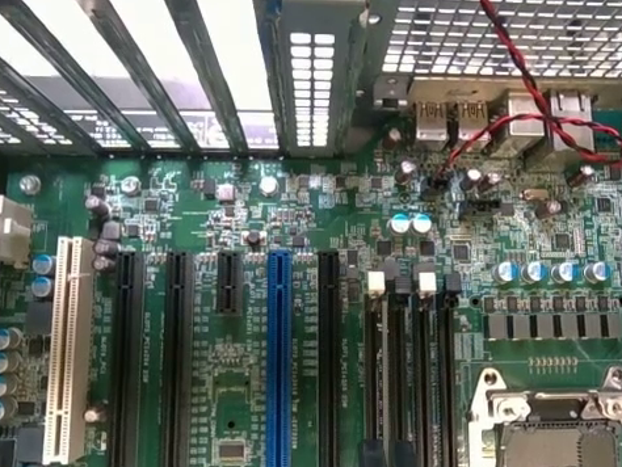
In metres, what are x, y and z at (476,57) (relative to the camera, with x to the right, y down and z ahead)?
(0.060, -0.064, 0.185)

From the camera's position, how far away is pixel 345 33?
136 millimetres

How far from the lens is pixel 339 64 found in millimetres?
152

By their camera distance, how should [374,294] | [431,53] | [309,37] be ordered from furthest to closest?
[374,294] > [431,53] > [309,37]

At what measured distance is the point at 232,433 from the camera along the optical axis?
0.207 meters

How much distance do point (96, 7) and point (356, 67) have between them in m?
0.071

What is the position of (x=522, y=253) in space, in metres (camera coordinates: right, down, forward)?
(0.093, 0.009, 0.221)

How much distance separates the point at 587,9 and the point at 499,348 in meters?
0.131

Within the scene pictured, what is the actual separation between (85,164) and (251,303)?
0.093 meters

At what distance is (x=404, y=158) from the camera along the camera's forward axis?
0.229m

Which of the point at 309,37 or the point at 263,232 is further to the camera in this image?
the point at 263,232

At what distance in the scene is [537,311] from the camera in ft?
0.704

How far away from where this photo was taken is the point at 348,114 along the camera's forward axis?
19.0cm

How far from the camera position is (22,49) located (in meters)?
0.150

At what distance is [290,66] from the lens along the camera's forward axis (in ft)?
0.501

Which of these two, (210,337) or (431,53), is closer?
(431,53)

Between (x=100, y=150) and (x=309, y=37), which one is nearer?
(x=309, y=37)

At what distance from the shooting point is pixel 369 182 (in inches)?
8.96

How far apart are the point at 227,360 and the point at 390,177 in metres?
0.105

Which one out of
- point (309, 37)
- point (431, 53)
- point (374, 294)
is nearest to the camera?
point (309, 37)

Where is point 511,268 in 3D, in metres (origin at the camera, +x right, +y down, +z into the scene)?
(0.085, 0.015, 0.213)

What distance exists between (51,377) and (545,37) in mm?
214

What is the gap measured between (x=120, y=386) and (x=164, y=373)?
0.056 feet
